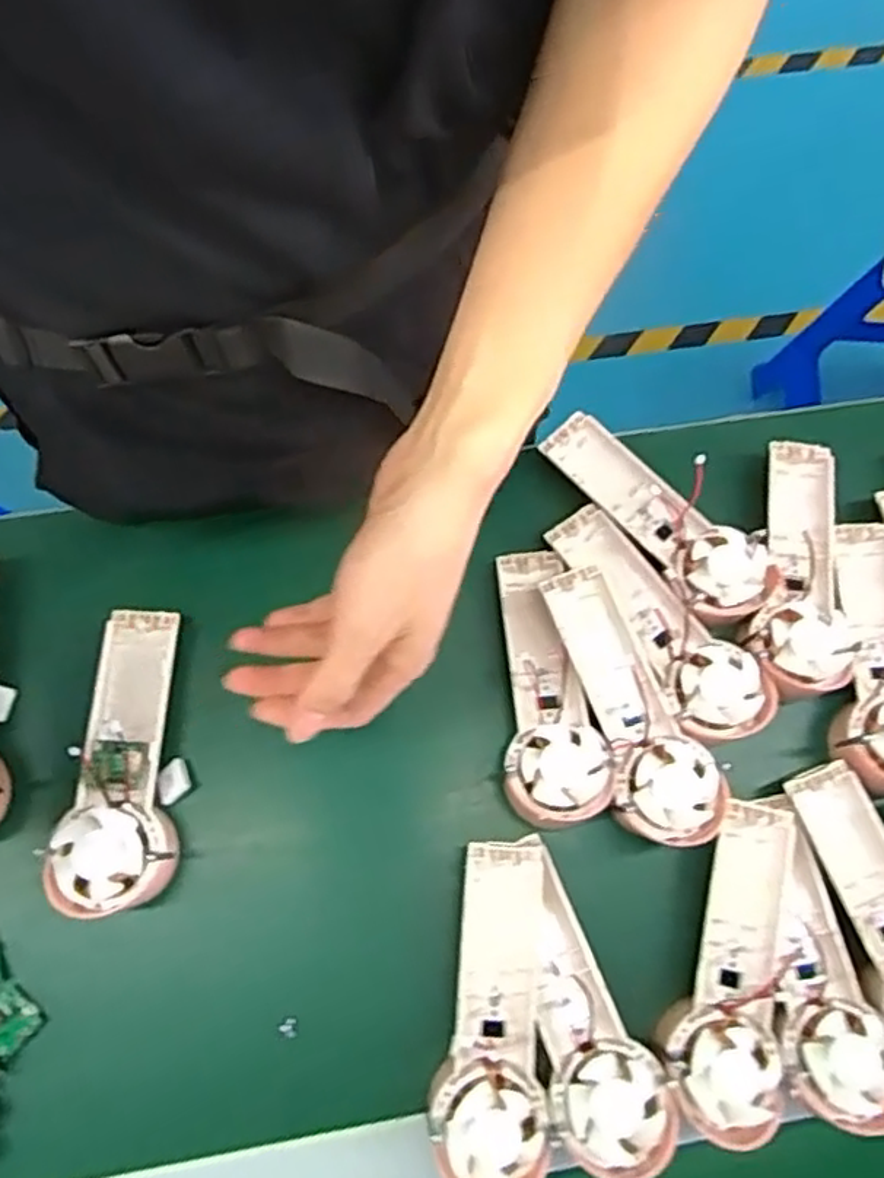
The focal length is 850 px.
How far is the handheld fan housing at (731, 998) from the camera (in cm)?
47.7
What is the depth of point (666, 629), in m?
0.525
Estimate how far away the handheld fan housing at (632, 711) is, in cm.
51.6
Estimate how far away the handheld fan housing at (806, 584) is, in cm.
55.2
